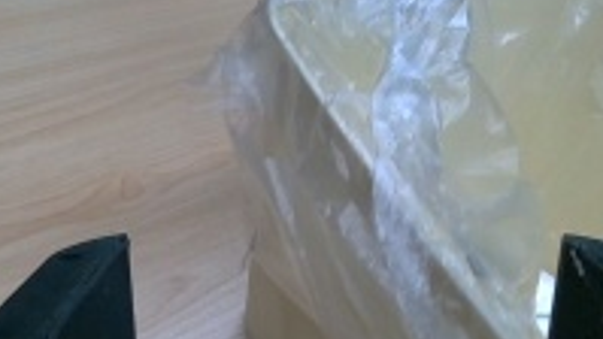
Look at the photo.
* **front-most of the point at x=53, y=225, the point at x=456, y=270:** the point at x=456, y=270
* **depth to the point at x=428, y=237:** 5.0 inches
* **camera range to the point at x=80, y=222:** 11.5 inches
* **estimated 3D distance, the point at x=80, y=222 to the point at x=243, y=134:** 5.9 inches
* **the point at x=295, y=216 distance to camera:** 6.2 inches
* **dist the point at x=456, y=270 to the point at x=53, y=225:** 8.5 inches
